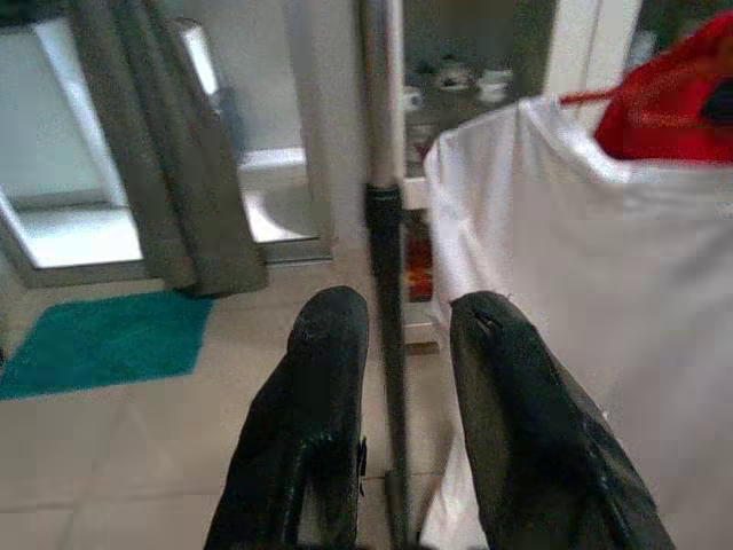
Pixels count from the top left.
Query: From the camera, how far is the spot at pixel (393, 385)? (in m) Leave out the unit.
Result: 0.447
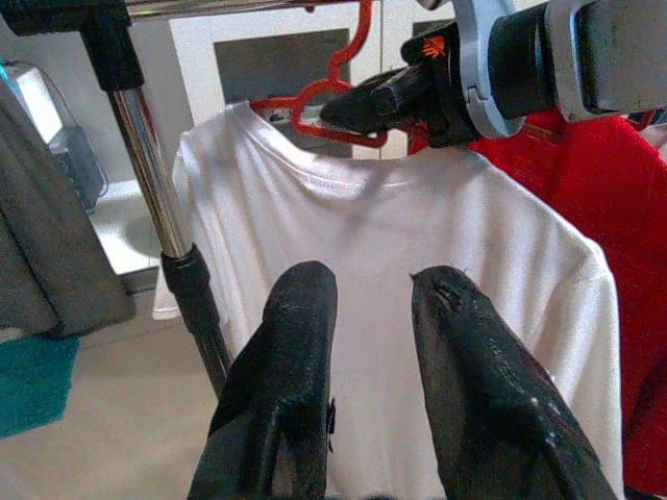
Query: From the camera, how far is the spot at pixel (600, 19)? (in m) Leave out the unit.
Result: 0.185
